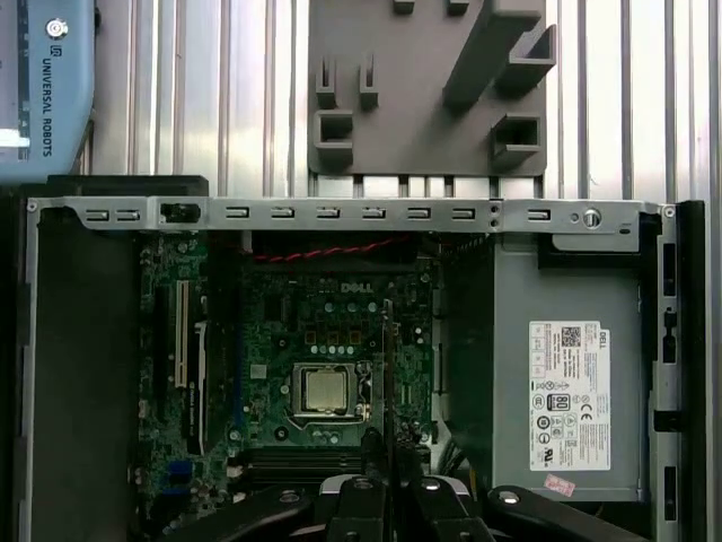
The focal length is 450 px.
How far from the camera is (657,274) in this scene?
0.224 metres

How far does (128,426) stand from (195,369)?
106mm

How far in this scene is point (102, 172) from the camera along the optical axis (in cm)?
38.6

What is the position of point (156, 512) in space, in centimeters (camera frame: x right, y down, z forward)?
(-16.4, 19.0, 35.7)

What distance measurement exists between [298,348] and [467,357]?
0.146 meters

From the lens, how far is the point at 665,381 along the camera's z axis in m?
0.222

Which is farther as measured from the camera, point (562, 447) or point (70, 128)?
point (70, 128)

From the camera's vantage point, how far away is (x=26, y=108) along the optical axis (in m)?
0.356

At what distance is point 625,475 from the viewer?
230 mm

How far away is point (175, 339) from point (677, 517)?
1.144ft

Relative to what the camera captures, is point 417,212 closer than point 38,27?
Yes

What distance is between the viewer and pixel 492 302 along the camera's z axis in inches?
9.30

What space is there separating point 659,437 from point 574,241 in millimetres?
108

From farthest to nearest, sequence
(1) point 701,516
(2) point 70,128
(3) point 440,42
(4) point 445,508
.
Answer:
1. (3) point 440,42
2. (2) point 70,128
3. (1) point 701,516
4. (4) point 445,508

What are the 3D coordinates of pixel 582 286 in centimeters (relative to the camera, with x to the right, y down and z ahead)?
(11.7, 0.5, 23.3)

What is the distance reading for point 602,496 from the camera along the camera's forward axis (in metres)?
0.230

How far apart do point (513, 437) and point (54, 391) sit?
0.811ft

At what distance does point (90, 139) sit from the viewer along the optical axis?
0.386 m

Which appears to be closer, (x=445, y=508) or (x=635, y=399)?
(x=445, y=508)

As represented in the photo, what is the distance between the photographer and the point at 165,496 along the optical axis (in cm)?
35.9

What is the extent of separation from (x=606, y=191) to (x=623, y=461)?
0.248m

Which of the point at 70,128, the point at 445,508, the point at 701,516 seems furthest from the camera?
the point at 70,128

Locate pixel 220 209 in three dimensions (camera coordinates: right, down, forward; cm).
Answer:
(-6.7, -3.3, 21.7)
